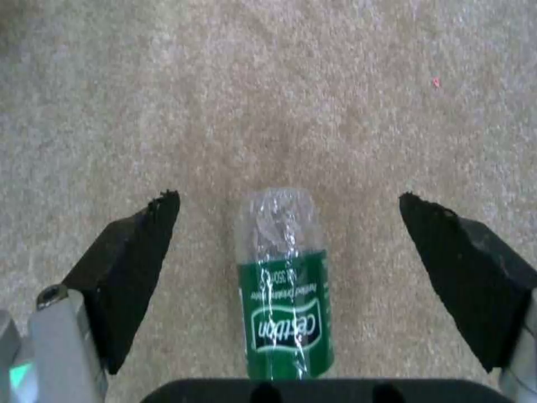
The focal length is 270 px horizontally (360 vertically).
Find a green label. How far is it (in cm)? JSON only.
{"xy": [286, 296], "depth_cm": 16.0}
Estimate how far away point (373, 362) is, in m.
0.219
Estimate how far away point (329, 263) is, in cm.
22.9
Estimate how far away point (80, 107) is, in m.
0.233
